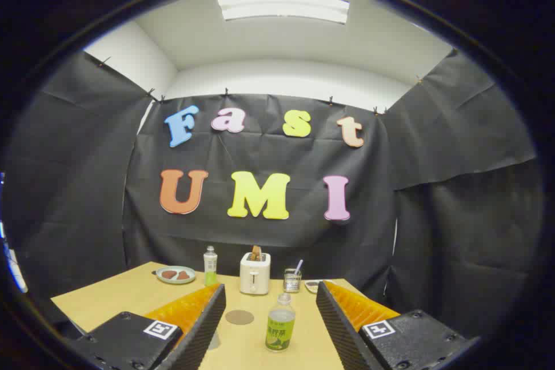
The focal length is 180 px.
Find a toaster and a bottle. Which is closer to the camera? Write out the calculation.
Toaster: pixel (255, 273), depth ≈ 68.6 cm
Bottle: pixel (280, 323), depth ≈ 30.3 cm
Comparison: 30.3 < 68.6
Answer: bottle
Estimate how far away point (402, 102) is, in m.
0.790
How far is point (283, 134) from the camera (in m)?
1.086
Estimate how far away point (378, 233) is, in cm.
98.7
